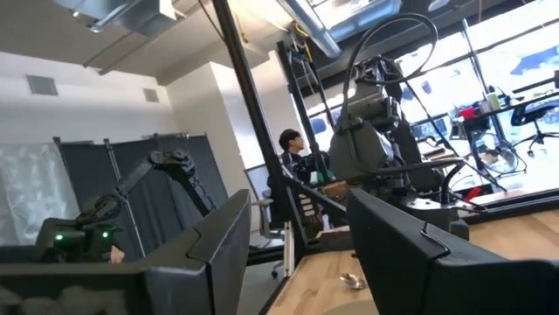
Camera-to-point at column 328, row 234 range? Give it in feet. Digits only.
2.8

How far does the camera sit from the point at column 194, row 213? Give it in feet. Digits only.
11.1

Give me the direct distance from the point at column 328, row 234 to the point at column 37, row 129. Give it in feet. Digits only.
9.9

Please tell me the depth of the point at column 145, row 192 as seen from the camera. Give it in feet. Digits only.
9.4

How far is the point at column 155, row 53 from me, looking through this camera? Give it in feet. Digits only.
11.8

